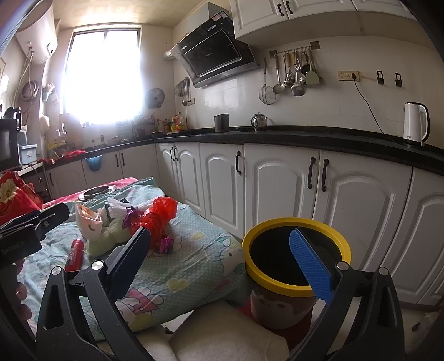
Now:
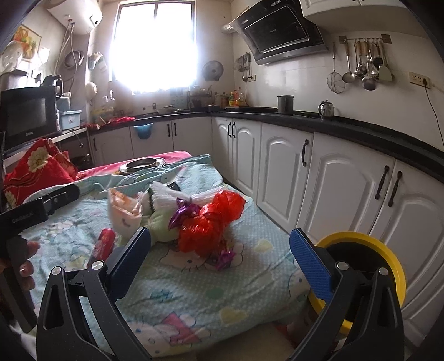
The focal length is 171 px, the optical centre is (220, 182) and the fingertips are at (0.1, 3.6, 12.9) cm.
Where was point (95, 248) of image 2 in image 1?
[69, 255]
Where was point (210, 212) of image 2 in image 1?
[150, 212]
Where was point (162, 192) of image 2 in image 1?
[115, 204]
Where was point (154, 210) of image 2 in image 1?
[110, 219]
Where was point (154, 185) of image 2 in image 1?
[109, 200]
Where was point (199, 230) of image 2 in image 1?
[143, 225]
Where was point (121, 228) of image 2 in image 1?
[89, 233]
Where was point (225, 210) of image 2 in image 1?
[162, 211]
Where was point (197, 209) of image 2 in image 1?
[142, 213]
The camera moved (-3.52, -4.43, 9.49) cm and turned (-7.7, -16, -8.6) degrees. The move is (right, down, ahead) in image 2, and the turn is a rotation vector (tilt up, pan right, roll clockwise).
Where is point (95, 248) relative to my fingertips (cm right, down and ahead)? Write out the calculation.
Same point in image 1: (69, 255)
Lens distortion: large, but it has little effect on this depth
Without the rotation = (69, 255) rotated by (7.7, 16, 8.6) degrees = (137, 204)
Disparity in y = 204 − 248 = -44 px
Pixels from centre = 204 − 182 = 22 px
Depth = (focal length × move down − pixels from centre × move ahead) / disparity = (171 × (-4.43) − 22 × 9.49) / (-44) = (-757.53 − 208.78) / (-44) = -966.31 / (-44) = 22.0 cm
Right of the camera ≈ -21.8 cm
Down from the camera ≈ 11.5 cm
Offset = (right, down, depth) − fingertips = (-21.8, 11.5, 22.0) − (0.1, 3.6, 12.9) = (-21.9, 7.9, 9.1) cm
If I closed now, would that point be between the fingertips? no
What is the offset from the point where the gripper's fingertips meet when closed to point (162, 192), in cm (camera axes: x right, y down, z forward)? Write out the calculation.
Same point in image 1: (115, 204)
Lens distortion: large, but it has little effect on this depth
Without the rotation = (115, 204) rotated by (7.7, 16, 8.6) degrees = (172, 169)
Disparity in y = 169 − 192 = -23 px
Pixels from centre = 169 − 182 = -13 px
Depth = (focal length × move down − pixels from centre × move ahead) / disparity = (171 × (-4.43) − (-13) × 9.49) / (-23) = (-757.53 − (-123.37)) / (-23) = -634.16 / (-23) = 27.6 cm
Right of the camera ≈ -9.7 cm
Down from the camera ≈ 1.7 cm
Offset = (right, down, depth) − fingertips = (-9.7, 1.7, 27.6) − (0.1, 3.6, 12.9) = (-9.8, -1.9, 14.7) cm
If I closed now, would that point be between the fingertips? no
